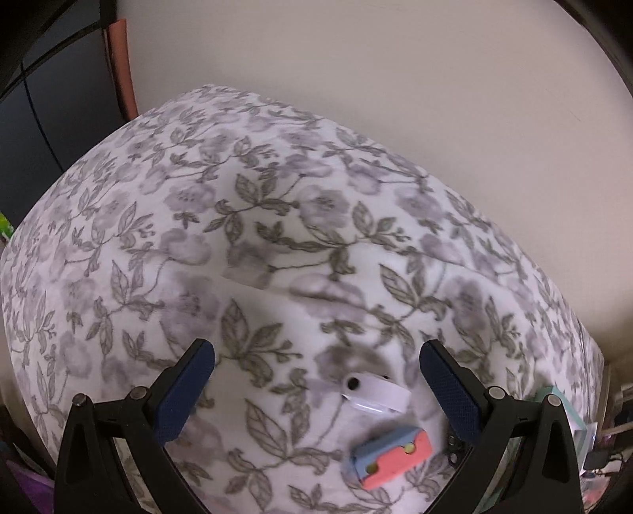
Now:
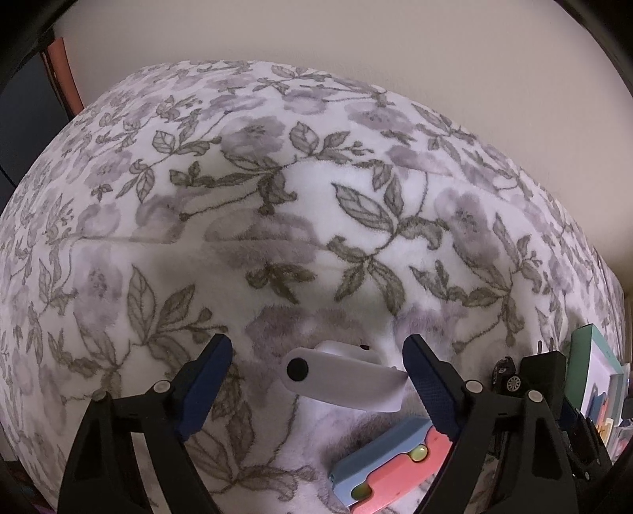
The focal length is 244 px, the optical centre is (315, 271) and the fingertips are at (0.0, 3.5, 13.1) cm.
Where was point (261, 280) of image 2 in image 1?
[329, 328]
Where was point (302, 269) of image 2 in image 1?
[356, 326]
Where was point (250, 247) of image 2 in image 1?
[324, 305]
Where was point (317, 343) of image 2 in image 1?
[360, 371]
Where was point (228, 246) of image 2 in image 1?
[308, 301]
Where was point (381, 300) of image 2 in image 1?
[400, 351]
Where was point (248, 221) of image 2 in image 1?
[321, 284]
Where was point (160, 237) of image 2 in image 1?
[251, 281]
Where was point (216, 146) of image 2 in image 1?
[295, 210]
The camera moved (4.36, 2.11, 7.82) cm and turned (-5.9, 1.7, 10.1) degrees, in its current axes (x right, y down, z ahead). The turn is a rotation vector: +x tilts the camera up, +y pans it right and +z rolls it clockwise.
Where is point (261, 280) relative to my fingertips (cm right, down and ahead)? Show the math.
In image 1: (329, 328)
Lens distortion: small
Corrected for the turn = (329, 328) rotated by (5.9, -1.7, -10.1) degrees = (329, 299)
Shift in x = 329 − 261 = 68 px
Pixels from centre = 329 − 315 = 14 px
Depth = (focal length × move right − pixels from centre × move ahead) / shift = (244 × 4.36 − 14 × 7.82) / 68 = (1063.84 − 109.48) / 68 = 954.36 / 68 = 14.0 cm
Right of the camera = (x − centre x) × depth / focal length = (261 − 315) × 14.0 / 244 = -3.1 cm
Down from the camera = (y − centre y) × depth / focal length = (280 − 271) × 14.0 / 244 = 0.5 cm
Offset = (right, down, depth) − fingertips = (-3.1, 0.5, 14.0) − (0.0, 3.5, 13.1) = (-3.1, -3.0, 0.9) cm
Between the fingers? no
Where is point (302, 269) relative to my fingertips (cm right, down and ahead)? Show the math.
In image 1: (356, 326)
Lens distortion: small
Corrected for the turn = (356, 326) rotated by (5.9, -1.7, -10.1) degrees = (355, 293)
Shift in x = 355 − 302 = 53 px
Pixels from centre = 355 − 315 = 40 px
Depth = (focal length × move right − pixels from centre × move ahead) / shift = (244 × 4.36 − 40 × 7.82) / 53 = (1063.84 − 312.8) / 53 = 751.04 / 53 = 14.2 cm
Right of the camera = (x − centre x) × depth / focal length = (302 − 315) × 14.2 / 244 = -0.8 cm
Down from the camera = (y − centre y) × depth / focal length = (269 − 271) × 14.2 / 244 = -0.1 cm
Offset = (right, down, depth) − fingertips = (-0.8, -0.1, 14.2) − (0.0, 3.5, 13.1) = (-0.8, -3.6, 1.1) cm
Between the fingers? no
